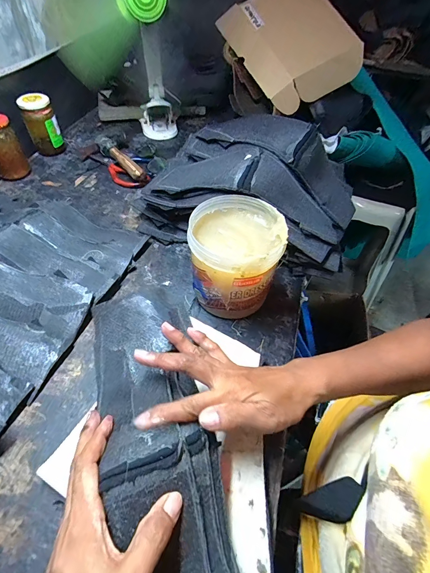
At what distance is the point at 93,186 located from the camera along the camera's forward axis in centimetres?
61.9

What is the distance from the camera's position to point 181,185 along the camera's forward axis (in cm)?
50.1

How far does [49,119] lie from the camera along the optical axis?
62.8cm

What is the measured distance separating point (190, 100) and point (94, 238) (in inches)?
20.43

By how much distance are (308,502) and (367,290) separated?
3.299 feet

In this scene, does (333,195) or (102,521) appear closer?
(102,521)

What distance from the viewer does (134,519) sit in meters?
0.23

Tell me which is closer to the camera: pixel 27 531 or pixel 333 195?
pixel 27 531

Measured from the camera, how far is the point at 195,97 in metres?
0.78

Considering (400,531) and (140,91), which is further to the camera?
(140,91)

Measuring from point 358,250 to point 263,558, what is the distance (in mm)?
1428

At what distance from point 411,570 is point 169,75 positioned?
34.71 inches

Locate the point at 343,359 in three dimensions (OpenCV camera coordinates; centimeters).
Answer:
(13.6, 7.7, 32.9)

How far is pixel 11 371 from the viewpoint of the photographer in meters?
0.36

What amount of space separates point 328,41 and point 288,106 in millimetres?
177

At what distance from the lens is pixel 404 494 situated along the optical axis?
0.713ft

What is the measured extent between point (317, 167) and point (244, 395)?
433 mm

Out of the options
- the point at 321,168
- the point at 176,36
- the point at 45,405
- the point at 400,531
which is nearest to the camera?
the point at 400,531

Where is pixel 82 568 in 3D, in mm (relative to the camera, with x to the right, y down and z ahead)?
(-82, 174, 199)

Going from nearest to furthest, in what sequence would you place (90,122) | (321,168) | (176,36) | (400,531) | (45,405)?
(400,531)
(45,405)
(321,168)
(176,36)
(90,122)

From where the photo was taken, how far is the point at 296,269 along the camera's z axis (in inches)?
19.15

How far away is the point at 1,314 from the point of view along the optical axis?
394mm

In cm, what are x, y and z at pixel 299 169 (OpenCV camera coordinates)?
(14.1, -19.7, 50.5)
